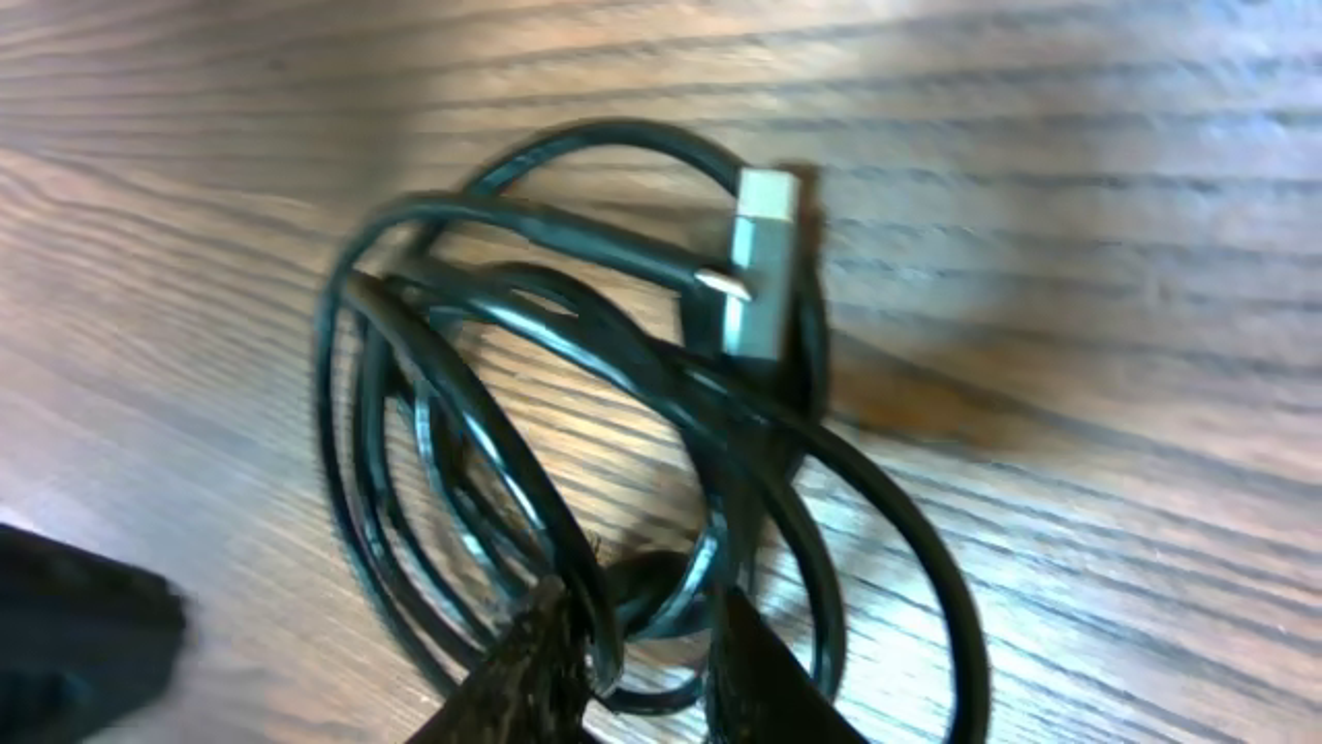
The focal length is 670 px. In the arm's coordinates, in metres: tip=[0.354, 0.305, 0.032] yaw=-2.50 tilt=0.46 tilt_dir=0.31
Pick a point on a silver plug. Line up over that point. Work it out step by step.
Silver plug: at (761, 249)
Spot straight below the gripper: (709, 542)
Offset right in the image ≈ 0.004 m
Offset up in the image ≈ 0.049 m
Image right, in the arm's axes = (cos(yaw), sin(yaw)) = (cos(-2.50), sin(-2.50)) = (-0.801, -0.598)
Image up, in the arm's axes = (-sin(yaw), cos(yaw)) = (0.598, -0.801)
Move = offset right × image right + offset up × image up = 0.004 × (-0.801, -0.598) + 0.049 × (0.598, -0.801) = (0.026, -0.042) m
Goal = tip + move = (0.354, 0.305) + (0.026, -0.042) = (0.380, 0.263) m
Distance to move = √(0.026² + (-0.042)²) = 0.049 m
Already lined up (within 0.02 m)? 0.049 ≥ 0.02, so no
